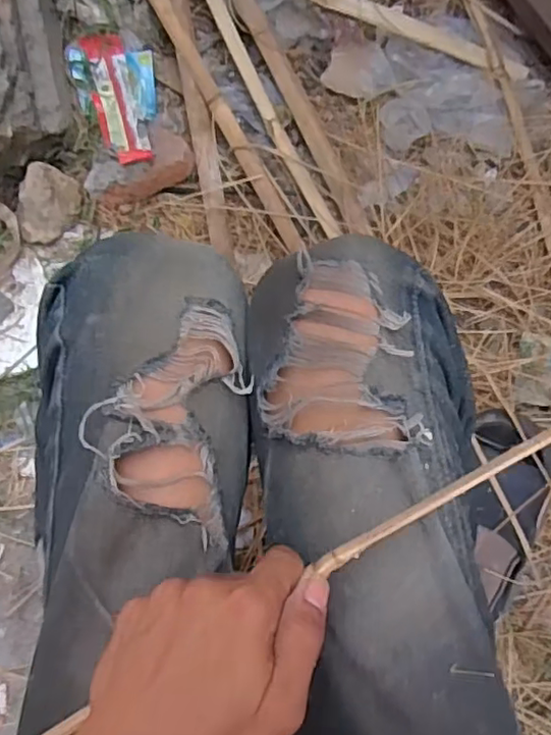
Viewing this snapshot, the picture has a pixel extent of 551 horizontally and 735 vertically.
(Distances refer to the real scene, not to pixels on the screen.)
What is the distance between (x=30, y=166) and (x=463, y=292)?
56.8 cm

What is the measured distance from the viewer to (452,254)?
0.829 meters

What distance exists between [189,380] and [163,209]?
0.564m

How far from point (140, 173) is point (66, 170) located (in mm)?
97

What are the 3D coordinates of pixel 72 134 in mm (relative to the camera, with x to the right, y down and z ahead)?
(-260, -295, 856)

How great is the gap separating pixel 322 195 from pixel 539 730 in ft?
2.325

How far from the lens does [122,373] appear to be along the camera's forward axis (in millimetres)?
351

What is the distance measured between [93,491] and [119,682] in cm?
10.0

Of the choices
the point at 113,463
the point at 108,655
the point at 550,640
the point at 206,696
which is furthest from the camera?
the point at 550,640

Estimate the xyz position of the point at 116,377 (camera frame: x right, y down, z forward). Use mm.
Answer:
(-88, 7, 352)

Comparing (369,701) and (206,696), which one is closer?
(206,696)

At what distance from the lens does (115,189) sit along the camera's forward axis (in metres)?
0.850

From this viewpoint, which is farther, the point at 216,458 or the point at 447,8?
the point at 447,8

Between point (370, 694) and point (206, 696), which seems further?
point (370, 694)

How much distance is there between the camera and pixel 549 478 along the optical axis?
70.2 centimetres

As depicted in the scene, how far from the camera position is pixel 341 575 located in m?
0.337

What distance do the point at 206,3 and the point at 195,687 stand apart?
2.959 ft

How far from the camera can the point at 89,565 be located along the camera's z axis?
13.35 inches

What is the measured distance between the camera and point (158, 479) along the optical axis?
348 millimetres

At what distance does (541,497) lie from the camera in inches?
27.40

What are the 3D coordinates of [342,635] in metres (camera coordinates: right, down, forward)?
(0.038, 0.153, 0.340)

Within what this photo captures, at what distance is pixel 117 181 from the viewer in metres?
0.847

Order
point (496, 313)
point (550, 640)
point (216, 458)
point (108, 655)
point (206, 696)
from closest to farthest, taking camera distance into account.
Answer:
point (206, 696) → point (108, 655) → point (216, 458) → point (550, 640) → point (496, 313)
